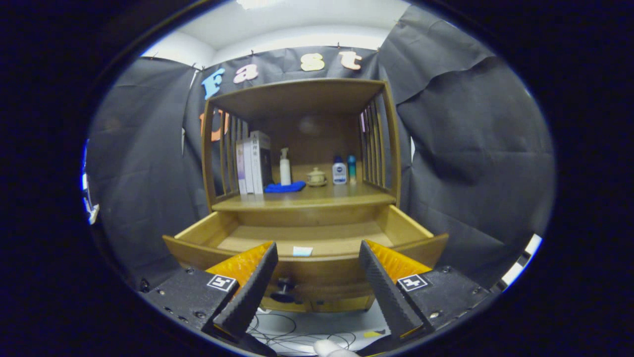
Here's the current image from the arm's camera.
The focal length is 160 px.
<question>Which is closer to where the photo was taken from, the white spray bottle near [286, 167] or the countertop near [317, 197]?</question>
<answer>countertop</answer>
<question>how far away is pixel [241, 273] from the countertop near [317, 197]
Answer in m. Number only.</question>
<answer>0.404</answer>
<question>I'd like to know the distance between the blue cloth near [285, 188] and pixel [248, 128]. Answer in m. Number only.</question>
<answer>0.392</answer>
